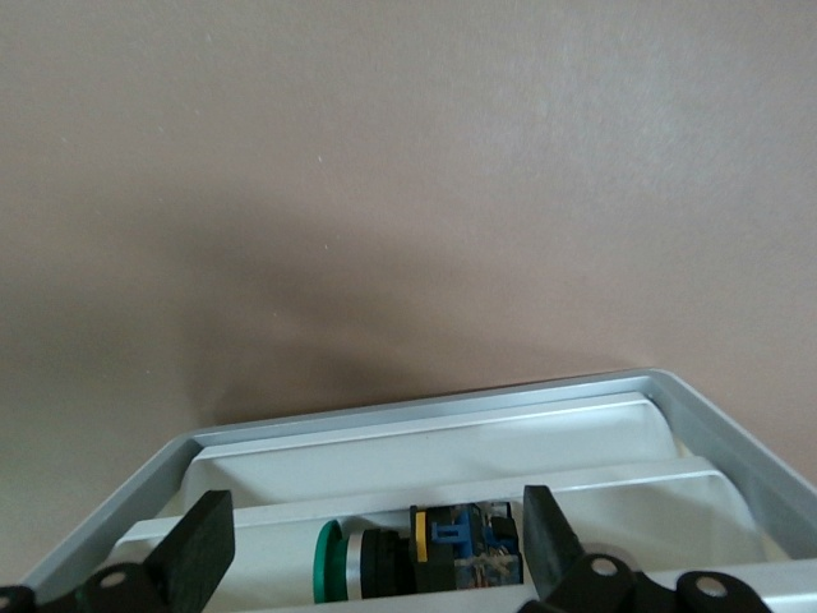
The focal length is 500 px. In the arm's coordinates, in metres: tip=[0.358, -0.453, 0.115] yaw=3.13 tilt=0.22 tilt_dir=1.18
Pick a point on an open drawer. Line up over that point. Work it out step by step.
Open drawer: at (421, 436)
Spot straight below the gripper: (411, 359)
Gap right in the image ≈ 0.006 m
Gap up in the image ≈ -0.037 m
Image right, in the arm's axes = (cos(yaw), sin(yaw)) = (cos(3.13), sin(3.13)) = (-1.000, 0.012)
Image up, in the arm's axes = (-sin(yaw), cos(yaw)) = (-0.012, -1.000)
Move = gap right × image right + gap up × image up = 0.006 × (-1.000, 0.012) + (-0.037) × (-0.012, -1.000) = (-0.006, 0.037) m
New position = tip + move = (0.358, -0.453) + (-0.006, 0.037) = (0.352, -0.416) m
Length of the move = √((-0.006)² + 0.037²) = 0.037 m
Already lined up (within 0.02 m)? 0.037 ≥ 0.02, so no
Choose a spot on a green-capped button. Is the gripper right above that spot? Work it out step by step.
Green-capped button: at (409, 560)
Spot straight below the gripper: (411, 359)
Gap right in the image ≈ 0.007 m
Gap up in the image ≈ -0.033 m
Image right, in the arm's axes = (cos(yaw), sin(yaw)) = (cos(3.13), sin(3.13)) = (-1.000, 0.012)
Image up, in the arm's axes = (-sin(yaw), cos(yaw)) = (-0.012, -1.000)
Move = gap right × image right + gap up × image up = 0.007 × (-1.000, 0.012) + (-0.033) × (-0.012, -1.000) = (-0.007, 0.033) m
New position = tip + move = (0.358, -0.453) + (-0.007, 0.033) = (0.351, -0.420) m
Length of the move = √((-0.007)² + 0.033²) = 0.034 m
Lined up (within 0.02 m)? 0.034 ≥ 0.02, so no
